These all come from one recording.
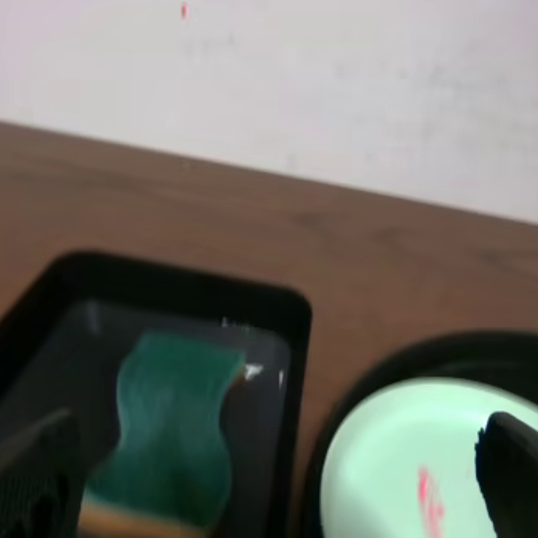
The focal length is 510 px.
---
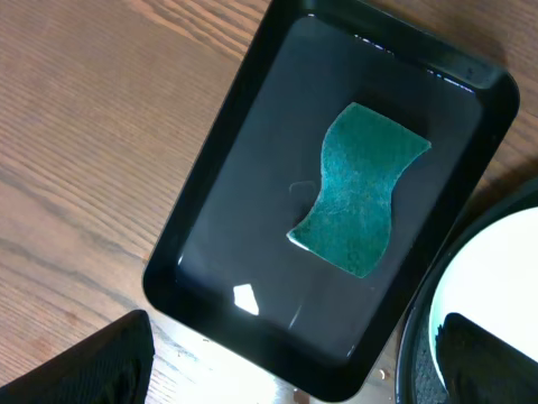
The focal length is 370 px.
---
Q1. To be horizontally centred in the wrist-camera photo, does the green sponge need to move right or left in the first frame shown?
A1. Right.

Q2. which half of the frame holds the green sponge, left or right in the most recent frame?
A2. Right.

